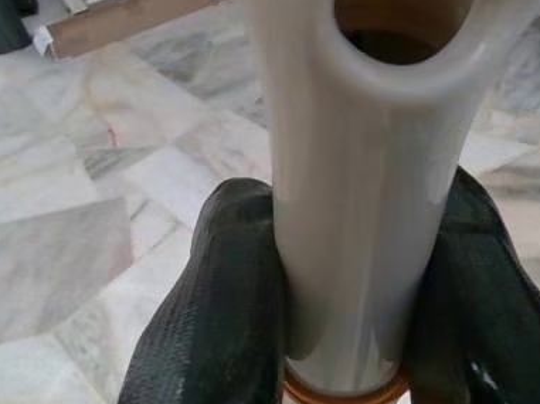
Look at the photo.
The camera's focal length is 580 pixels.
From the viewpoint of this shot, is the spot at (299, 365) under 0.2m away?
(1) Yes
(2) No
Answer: 1
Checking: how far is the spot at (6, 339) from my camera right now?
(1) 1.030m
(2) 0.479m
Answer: 1
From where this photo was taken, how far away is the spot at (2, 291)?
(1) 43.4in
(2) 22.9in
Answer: 1
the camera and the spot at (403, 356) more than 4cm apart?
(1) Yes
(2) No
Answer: 1
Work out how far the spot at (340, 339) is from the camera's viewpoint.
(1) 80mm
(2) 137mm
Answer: 1
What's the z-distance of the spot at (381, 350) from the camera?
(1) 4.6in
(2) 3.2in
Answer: 2
